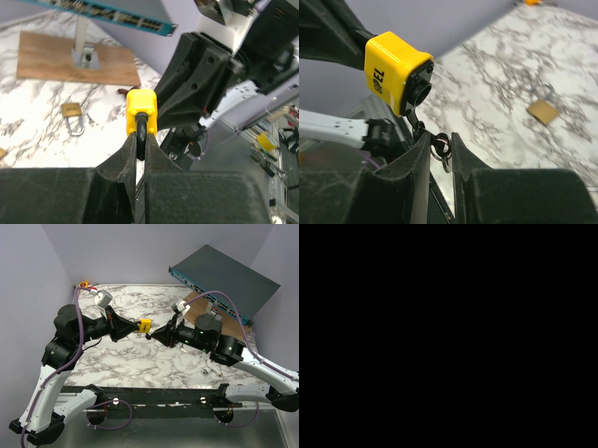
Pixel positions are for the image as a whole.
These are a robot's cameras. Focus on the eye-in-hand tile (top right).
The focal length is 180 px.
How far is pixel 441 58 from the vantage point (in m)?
0.738

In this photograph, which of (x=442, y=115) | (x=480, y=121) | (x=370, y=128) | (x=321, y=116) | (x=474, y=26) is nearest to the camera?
(x=321, y=116)

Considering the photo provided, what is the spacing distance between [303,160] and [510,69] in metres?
0.822

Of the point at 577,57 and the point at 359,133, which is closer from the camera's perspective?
the point at 359,133

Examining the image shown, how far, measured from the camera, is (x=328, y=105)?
682 mm

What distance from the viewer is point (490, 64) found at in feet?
2.122

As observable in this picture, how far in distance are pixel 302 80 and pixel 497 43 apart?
679 millimetres

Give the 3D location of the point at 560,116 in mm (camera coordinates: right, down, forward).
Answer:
(298, 9, 488)

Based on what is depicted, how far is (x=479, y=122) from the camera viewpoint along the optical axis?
55.0cm

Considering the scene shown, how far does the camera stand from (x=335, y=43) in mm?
123

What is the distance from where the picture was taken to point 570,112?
486 millimetres

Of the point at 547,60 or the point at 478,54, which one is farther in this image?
the point at 478,54

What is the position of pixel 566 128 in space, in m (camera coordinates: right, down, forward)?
(0.301, 0.040, 0.469)

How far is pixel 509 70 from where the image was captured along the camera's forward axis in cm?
61.1

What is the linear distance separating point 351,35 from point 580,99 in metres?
0.564

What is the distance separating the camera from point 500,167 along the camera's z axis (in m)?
0.471

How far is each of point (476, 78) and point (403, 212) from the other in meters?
0.605
